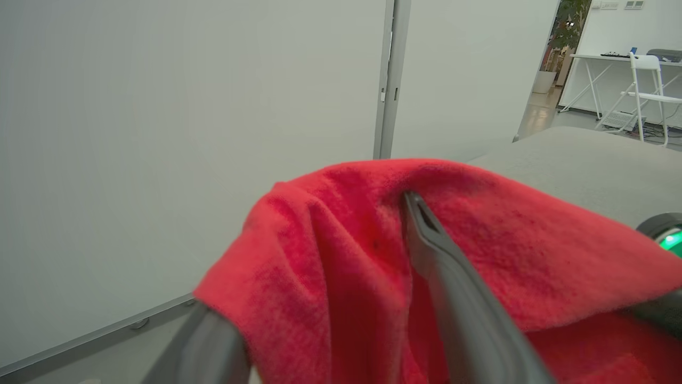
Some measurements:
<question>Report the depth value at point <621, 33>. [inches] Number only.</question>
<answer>102.5</answer>
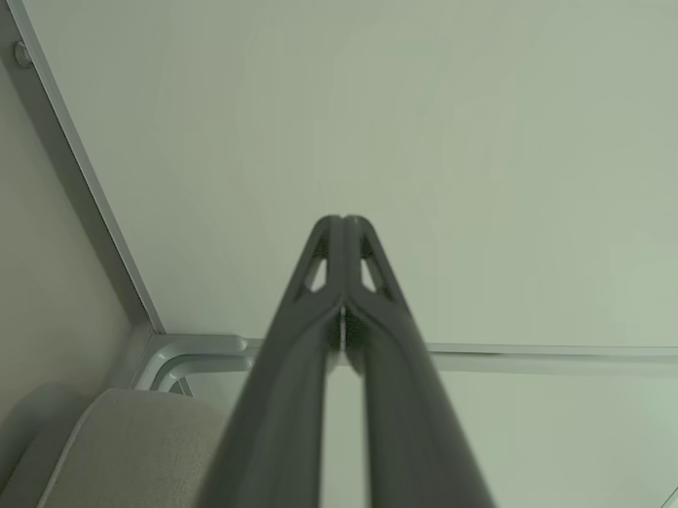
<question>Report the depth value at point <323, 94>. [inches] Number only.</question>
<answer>22.4</answer>
